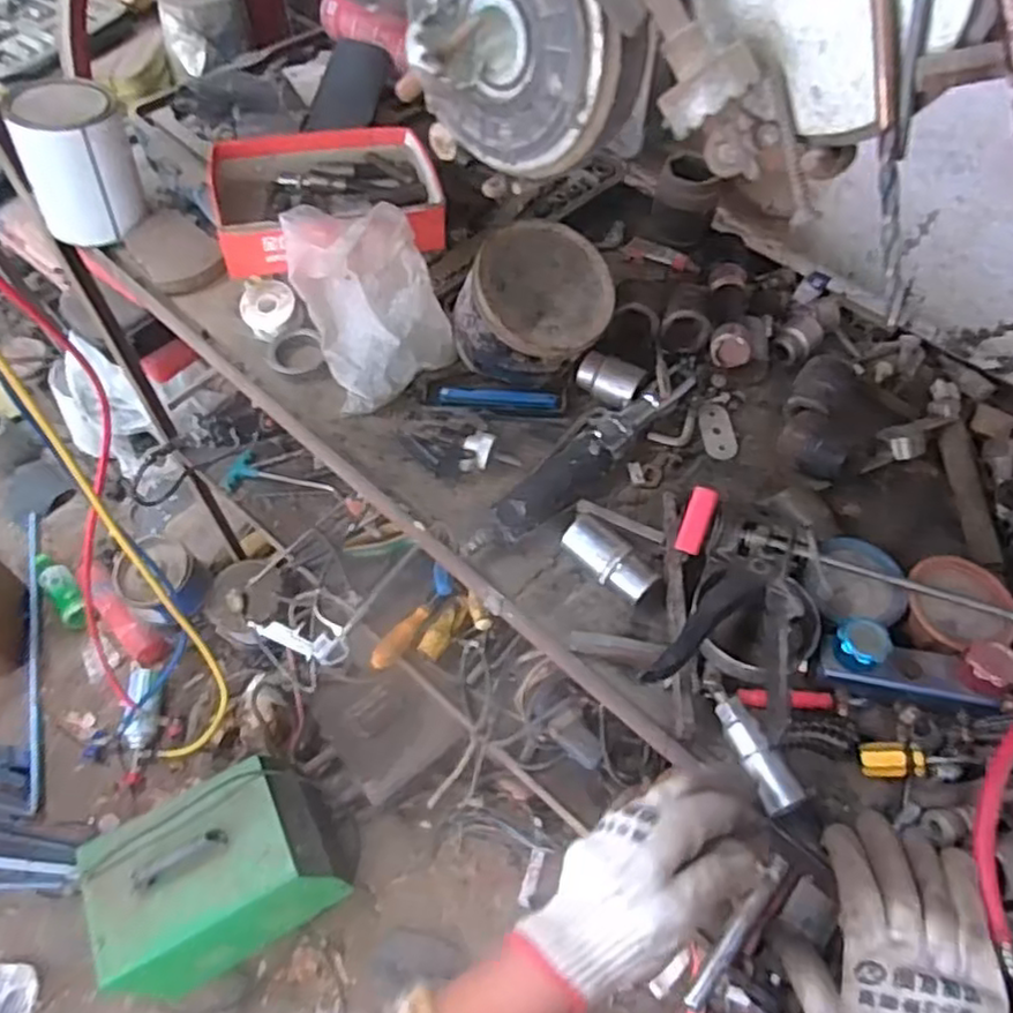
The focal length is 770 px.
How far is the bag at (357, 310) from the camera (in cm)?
71.7
